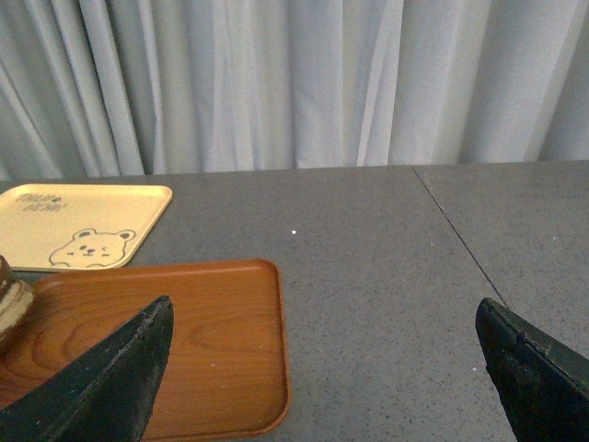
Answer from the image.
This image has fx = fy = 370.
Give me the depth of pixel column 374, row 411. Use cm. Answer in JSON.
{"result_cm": 31.7}
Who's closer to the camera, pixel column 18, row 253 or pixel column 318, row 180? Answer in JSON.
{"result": "pixel column 18, row 253"}
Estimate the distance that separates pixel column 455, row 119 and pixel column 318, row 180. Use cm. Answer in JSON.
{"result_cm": 29.1}
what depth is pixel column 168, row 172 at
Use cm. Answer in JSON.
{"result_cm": 72.9}
